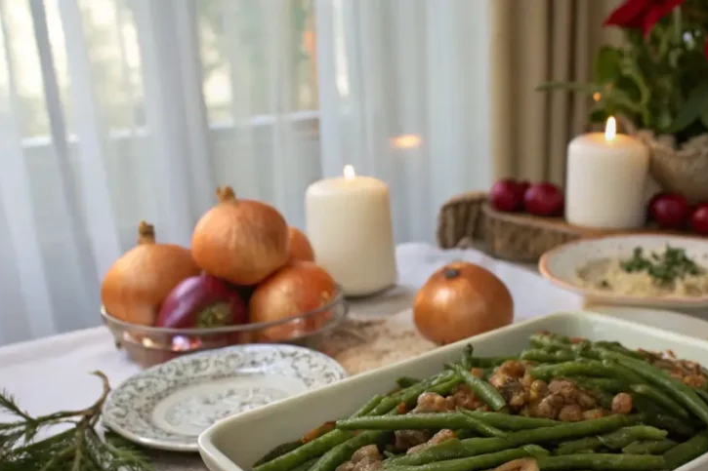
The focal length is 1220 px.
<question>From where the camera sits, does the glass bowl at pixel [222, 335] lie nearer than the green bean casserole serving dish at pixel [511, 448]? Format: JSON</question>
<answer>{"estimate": false}</answer>
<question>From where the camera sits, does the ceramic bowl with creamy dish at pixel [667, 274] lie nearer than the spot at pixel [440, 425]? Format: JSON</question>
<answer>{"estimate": false}</answer>
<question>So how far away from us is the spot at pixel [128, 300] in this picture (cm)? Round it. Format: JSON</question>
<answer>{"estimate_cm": 93}</answer>
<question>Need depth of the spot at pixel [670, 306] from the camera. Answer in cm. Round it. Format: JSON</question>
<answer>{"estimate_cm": 95}</answer>
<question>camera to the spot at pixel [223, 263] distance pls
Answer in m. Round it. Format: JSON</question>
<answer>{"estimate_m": 0.94}</answer>
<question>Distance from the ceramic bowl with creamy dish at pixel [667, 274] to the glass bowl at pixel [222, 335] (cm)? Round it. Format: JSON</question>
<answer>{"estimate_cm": 36}</answer>
